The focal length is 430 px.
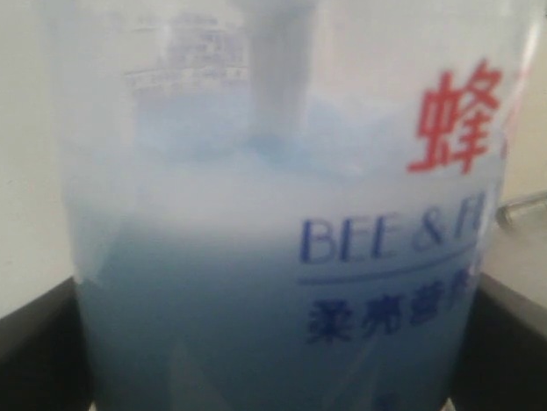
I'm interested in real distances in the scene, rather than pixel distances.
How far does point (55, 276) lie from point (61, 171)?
8.0cm

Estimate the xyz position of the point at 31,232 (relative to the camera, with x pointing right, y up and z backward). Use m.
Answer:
(-0.169, -0.018, -0.306)

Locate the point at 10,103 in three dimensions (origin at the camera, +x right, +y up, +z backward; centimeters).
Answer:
(-16.5, 6.5, -27.3)

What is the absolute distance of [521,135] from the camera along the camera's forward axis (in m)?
0.36

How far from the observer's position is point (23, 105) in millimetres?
277

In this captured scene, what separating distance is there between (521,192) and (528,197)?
3.5cm

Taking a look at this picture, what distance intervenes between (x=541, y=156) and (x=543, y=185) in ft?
0.15

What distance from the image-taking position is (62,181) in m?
0.31

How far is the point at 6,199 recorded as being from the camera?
29.0 cm

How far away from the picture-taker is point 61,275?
32.9 cm

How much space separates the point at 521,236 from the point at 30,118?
306 mm

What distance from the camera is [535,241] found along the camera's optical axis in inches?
9.17

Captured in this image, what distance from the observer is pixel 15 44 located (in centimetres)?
26.3

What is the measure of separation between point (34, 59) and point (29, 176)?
7.7 cm

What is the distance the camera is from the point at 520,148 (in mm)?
343

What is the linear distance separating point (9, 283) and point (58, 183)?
7.6 centimetres

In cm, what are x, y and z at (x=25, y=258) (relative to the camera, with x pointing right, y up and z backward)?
(-17.4, -3.7, -30.8)

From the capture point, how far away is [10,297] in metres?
0.31
